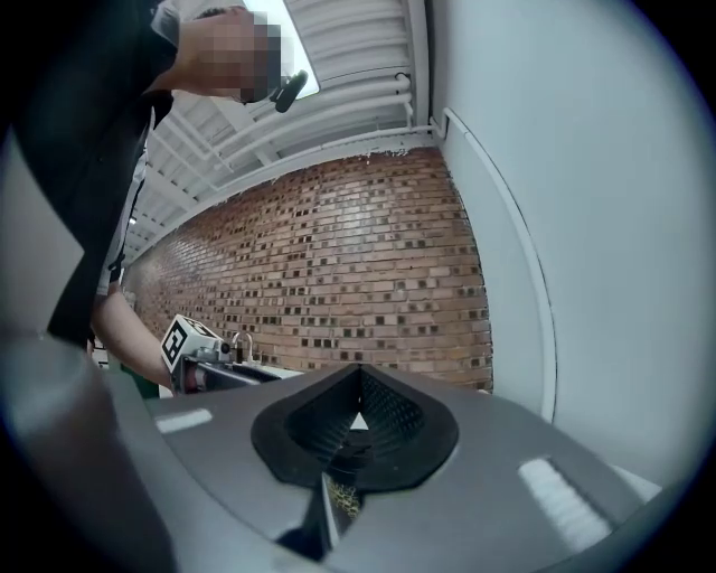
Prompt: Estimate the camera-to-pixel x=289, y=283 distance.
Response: 103.3 cm

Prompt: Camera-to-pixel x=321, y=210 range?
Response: 114.7 cm

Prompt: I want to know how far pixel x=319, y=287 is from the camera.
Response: 98.0 cm

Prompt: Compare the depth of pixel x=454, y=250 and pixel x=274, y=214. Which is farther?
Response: Pixel x=274, y=214

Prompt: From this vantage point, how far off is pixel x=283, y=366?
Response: 89.0 cm

